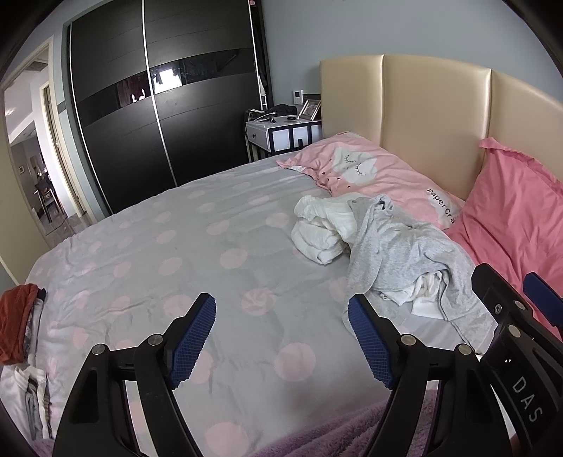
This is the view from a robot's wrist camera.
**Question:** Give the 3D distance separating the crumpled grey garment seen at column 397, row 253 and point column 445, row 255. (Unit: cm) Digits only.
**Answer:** 10.6

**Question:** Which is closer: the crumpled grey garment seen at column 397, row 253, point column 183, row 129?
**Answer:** crumpled grey garment seen at column 397, row 253

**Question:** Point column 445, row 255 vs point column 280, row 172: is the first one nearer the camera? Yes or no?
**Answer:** yes

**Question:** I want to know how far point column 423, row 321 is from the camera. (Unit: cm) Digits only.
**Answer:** 32.0

